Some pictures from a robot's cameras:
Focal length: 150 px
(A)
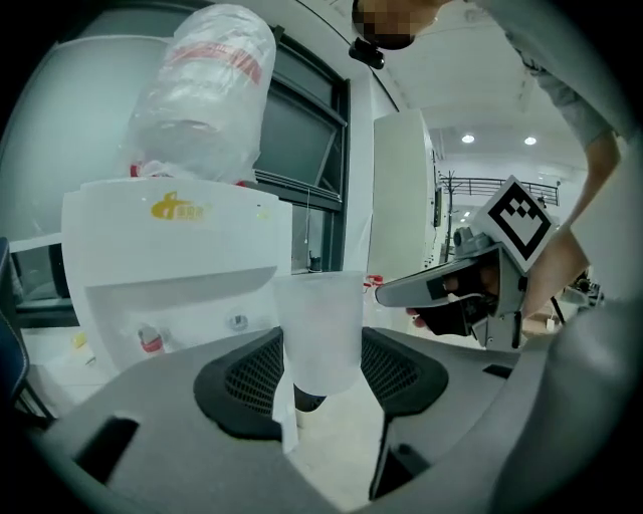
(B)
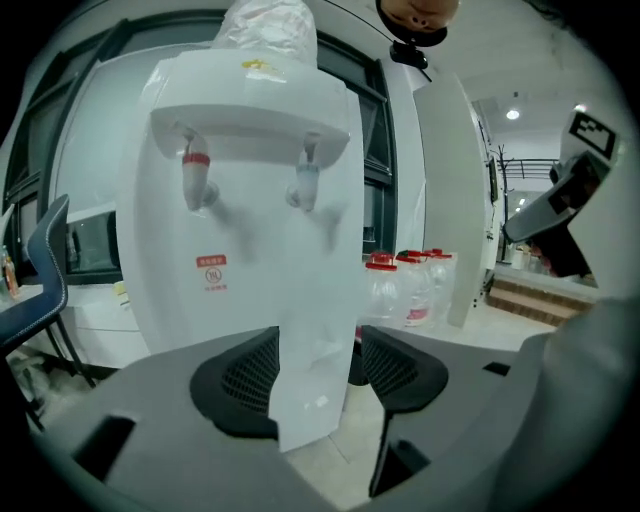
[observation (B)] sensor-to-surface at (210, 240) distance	145 mm.
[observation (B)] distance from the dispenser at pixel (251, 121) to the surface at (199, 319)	229 mm.
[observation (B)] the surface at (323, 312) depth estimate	222 mm.
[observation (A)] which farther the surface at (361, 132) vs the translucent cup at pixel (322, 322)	The surface at (361, 132).
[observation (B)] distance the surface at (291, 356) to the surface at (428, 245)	1154 mm.
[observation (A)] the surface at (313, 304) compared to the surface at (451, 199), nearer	The surface at (313, 304).
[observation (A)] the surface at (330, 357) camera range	77 mm.
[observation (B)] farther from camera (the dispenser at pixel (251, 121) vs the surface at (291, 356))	The surface at (291, 356).
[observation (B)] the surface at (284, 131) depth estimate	138 mm.
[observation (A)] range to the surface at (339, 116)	1094 mm.
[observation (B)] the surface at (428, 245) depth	966 mm.
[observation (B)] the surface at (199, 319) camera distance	144 mm.
